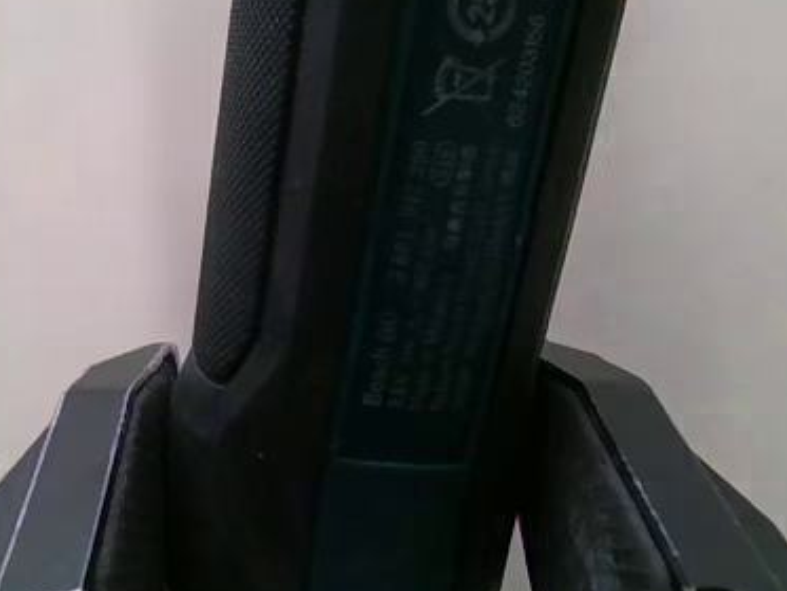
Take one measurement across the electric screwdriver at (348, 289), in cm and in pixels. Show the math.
Real size ~ 3.0 cm
Opposite edges: (203, 269), (546, 318)
Apparent size = sqrt((546 - 203)**2 + (318 - 269)**2) = 346 px
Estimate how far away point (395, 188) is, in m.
0.064
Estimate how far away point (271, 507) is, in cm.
7.3
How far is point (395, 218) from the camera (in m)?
0.065
